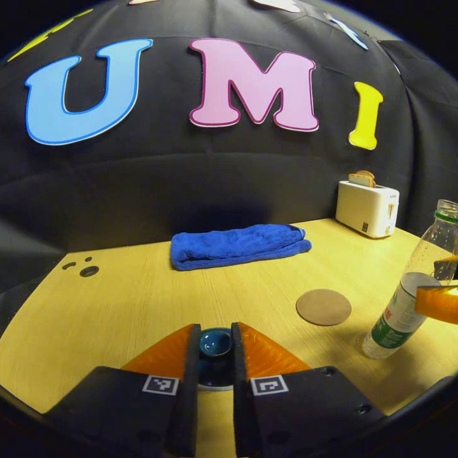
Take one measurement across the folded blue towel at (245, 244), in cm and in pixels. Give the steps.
True size: about 34.4 cm
Opposite edges: (170, 253), (305, 238)
Apparent size = sqrt((305 - 170)^2 + (253 - 238)^2) = 136 px
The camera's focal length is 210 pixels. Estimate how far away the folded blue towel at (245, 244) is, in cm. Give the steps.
Distance = focal length * true size / apparent size = 210 * 34.4 / 136 = 53.1 cm
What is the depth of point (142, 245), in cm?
59.9
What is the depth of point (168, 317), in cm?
31.0
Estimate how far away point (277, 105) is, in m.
0.414
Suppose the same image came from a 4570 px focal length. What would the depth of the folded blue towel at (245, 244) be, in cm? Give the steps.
Distance = focal length * true size / apparent size = 4570 * 34.4 / 136 = 1155.9 cm
